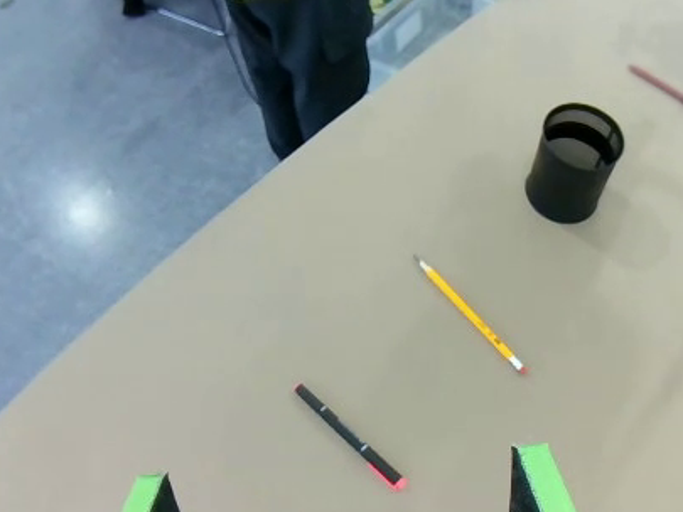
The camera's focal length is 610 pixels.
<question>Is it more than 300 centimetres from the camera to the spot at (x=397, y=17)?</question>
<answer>no</answer>
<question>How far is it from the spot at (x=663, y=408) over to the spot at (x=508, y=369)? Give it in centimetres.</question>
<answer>I'd say 16.2 centimetres.</answer>
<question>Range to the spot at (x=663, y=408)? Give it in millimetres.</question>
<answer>Roughly 523 millimetres from the viewpoint.</answer>
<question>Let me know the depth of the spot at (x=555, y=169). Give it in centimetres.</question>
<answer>Approximately 56.2 centimetres.</answer>
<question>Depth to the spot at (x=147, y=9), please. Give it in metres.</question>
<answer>I'd estimate 2.259 metres.</answer>
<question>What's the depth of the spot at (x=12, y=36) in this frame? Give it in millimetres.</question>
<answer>Approximately 2327 millimetres.</answer>
